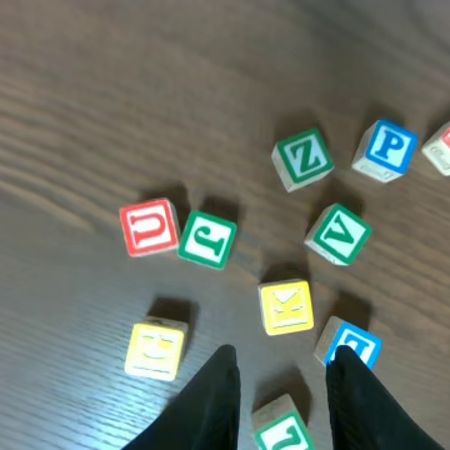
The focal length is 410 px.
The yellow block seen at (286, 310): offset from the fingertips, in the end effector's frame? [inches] Using the gripper's own axes, the move from the fingertips to the yellow block seen at (286, 310) is 0.2 inches to the right, 3.4 inches down and 5.3 inches forward.
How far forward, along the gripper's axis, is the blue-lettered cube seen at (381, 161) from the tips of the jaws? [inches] The blue-lettered cube seen at (381, 161) is 7.4 inches ahead.
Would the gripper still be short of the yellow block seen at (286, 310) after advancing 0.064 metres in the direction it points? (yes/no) Yes
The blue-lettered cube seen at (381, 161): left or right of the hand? Looks like right.
